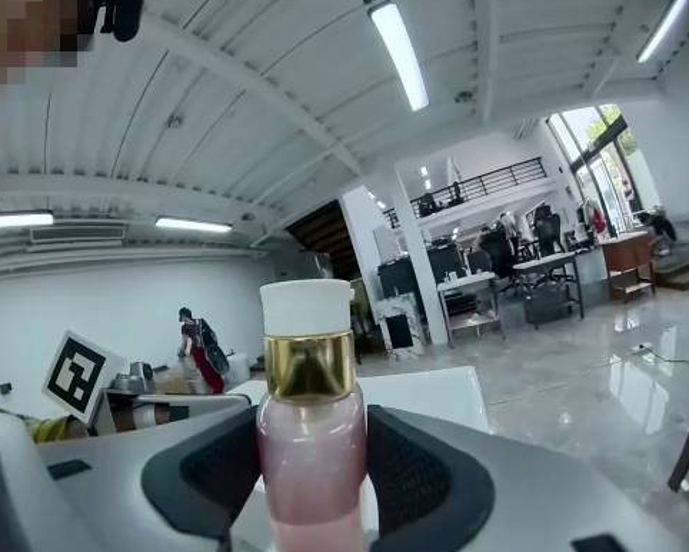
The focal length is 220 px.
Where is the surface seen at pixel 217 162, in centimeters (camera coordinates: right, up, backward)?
(-142.2, 136.6, -214.8)

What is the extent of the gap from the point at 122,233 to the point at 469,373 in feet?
12.548

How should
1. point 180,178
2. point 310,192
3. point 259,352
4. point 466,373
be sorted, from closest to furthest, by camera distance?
point 466,373, point 180,178, point 310,192, point 259,352

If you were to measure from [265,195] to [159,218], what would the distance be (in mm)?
1415

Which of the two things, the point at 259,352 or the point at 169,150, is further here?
the point at 259,352

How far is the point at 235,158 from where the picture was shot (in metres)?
2.215

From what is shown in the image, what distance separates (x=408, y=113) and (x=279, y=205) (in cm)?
247.4

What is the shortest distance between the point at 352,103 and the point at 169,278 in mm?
3865

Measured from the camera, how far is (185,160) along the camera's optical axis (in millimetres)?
1871

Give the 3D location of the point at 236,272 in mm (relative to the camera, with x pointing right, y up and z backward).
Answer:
(-2429, 118, -4533)

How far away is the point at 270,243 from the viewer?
4775 millimetres

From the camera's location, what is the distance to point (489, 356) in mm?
1948

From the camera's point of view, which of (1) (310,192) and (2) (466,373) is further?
(1) (310,192)

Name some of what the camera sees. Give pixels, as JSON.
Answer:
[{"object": "pink bottle", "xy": [312, 484]}]

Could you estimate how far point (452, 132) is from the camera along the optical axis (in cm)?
266.1

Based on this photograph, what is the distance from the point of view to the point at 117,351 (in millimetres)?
2036

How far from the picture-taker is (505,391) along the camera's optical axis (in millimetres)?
1315

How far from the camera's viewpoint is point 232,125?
1754mm
